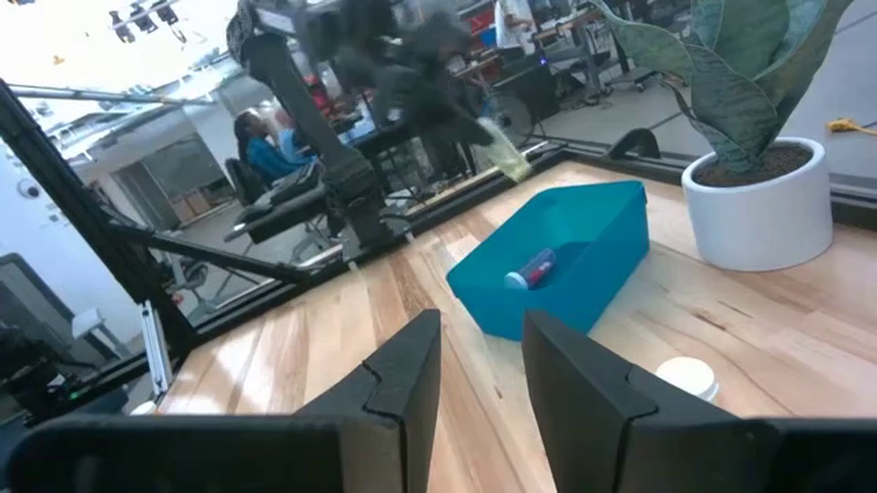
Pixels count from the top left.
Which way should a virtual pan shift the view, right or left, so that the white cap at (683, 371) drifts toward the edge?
left

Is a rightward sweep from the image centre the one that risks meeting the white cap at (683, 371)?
yes

